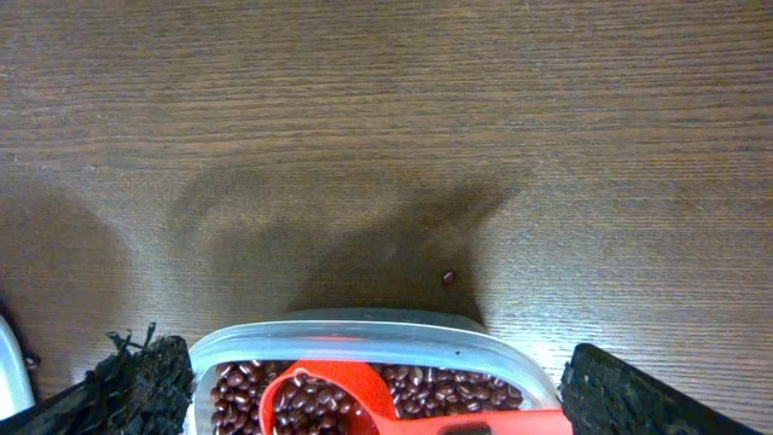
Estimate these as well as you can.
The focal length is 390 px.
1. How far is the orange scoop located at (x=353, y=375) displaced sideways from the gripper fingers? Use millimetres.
12 to the left
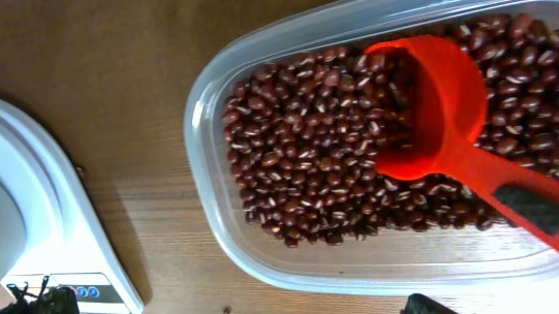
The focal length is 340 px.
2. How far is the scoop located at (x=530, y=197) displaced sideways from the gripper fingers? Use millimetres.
78 to the right
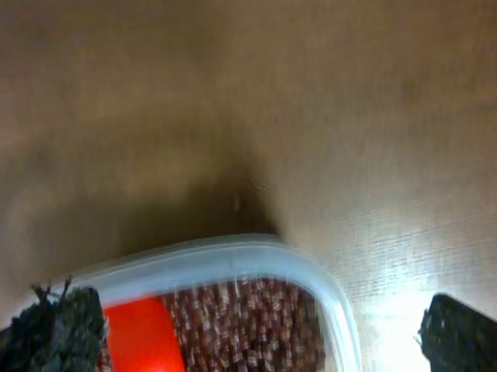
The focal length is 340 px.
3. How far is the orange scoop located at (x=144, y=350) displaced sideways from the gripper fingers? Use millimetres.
61 to the left
